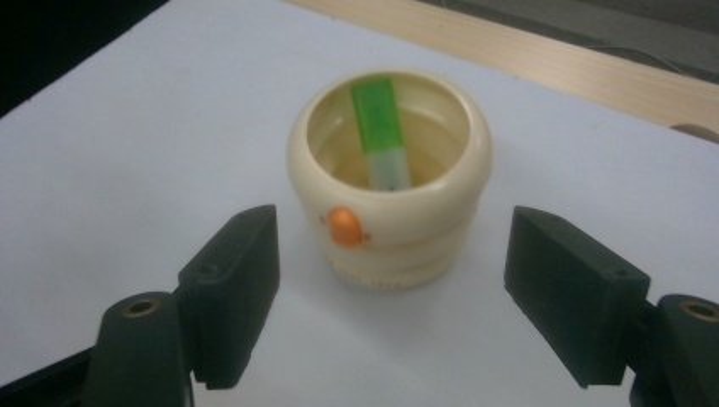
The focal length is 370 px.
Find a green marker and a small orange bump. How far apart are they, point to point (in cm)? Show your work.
Green marker: at (379, 133), depth ≈ 18.9 cm
Small orange bump: at (343, 226), depth ≈ 16.2 cm
Offset across the image ≈ 4.9 cm
Depth offset = 18.9 - 16.2 = 2.7 cm
Straight-line distance = sqrt(offset across the image^2 + depth offset^2) = sqrt(4.9^2 + 2.7^2) = 5.6 cm
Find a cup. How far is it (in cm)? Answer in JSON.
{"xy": [411, 231], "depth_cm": 16.6}
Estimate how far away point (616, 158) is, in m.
0.276
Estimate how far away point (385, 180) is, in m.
0.181
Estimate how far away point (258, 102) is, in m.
0.337
